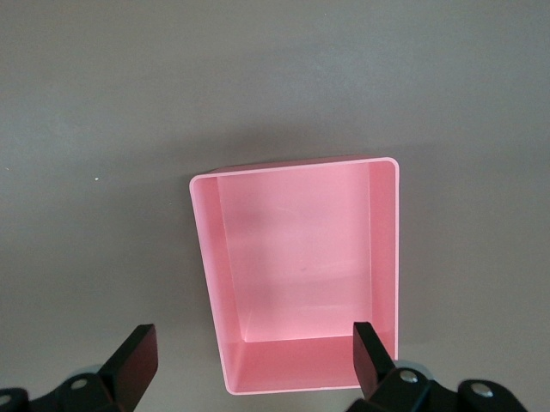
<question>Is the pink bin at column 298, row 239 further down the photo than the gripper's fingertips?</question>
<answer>No.</answer>
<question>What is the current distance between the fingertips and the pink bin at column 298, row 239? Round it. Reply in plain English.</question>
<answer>That's about 35 cm.</answer>
